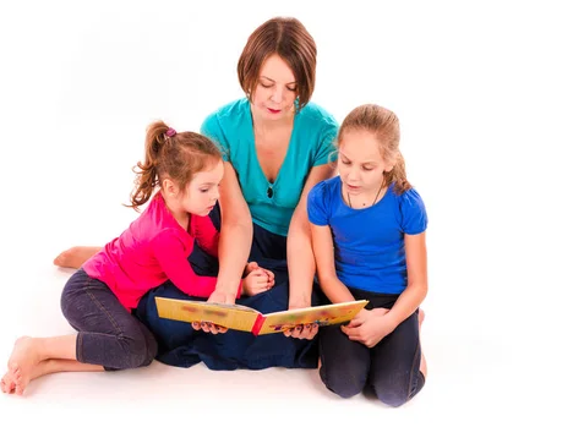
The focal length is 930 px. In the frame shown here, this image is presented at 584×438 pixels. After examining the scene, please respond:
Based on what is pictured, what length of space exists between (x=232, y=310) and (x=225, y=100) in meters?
2.25

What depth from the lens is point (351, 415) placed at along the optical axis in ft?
9.48

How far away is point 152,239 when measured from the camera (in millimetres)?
3069

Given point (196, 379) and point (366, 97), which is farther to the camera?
point (366, 97)

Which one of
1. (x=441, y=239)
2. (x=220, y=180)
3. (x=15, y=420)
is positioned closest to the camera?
(x=15, y=420)

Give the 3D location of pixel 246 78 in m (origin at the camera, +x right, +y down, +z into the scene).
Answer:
(-0.15, -0.47, 3.10)

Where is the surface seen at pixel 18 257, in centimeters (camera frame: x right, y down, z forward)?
(-111, 16, 374)

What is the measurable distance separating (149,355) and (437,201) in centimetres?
185

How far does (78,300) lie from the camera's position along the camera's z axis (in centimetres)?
312

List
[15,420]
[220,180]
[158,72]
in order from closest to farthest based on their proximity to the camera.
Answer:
[15,420]
[220,180]
[158,72]

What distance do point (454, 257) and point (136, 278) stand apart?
56.0 inches

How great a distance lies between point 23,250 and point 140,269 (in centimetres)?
85

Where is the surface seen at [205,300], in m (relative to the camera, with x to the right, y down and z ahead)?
(-0.30, 0.28, 3.18)

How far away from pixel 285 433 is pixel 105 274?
87 centimetres

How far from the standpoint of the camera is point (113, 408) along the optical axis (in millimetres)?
2862

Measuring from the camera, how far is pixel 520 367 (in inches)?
124

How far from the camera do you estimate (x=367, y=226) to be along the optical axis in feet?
10.2

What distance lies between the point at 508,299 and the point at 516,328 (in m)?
0.22

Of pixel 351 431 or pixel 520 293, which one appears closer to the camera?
pixel 351 431

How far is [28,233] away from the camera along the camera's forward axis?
3.93m

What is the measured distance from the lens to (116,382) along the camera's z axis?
9.86 feet

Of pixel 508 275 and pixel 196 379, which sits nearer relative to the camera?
pixel 196 379

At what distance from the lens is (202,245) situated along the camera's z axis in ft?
11.0
